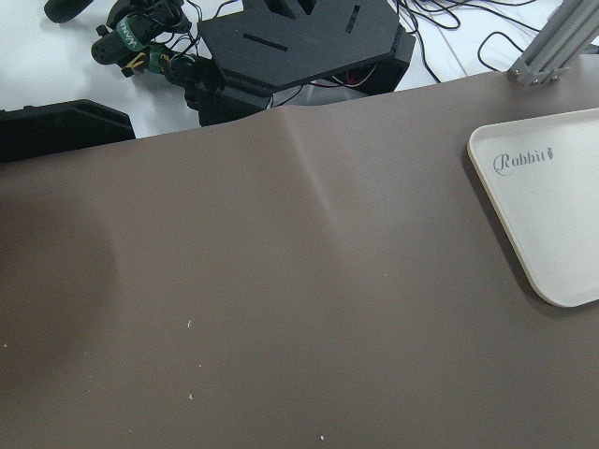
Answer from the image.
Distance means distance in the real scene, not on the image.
the spot at <107, 61> to the spot at <587, 369> straight line: 64 centimeters
the spot at <532, 356> camera distance: 42 centimeters
distance from the spot at <430, 212> to the spot at <532, 356>: 17 centimeters
distance from camera to the spot at <156, 385>: 36 centimeters
excess range of the spot at <99, 98> relative to the spot at <587, 369>: 17 centimeters
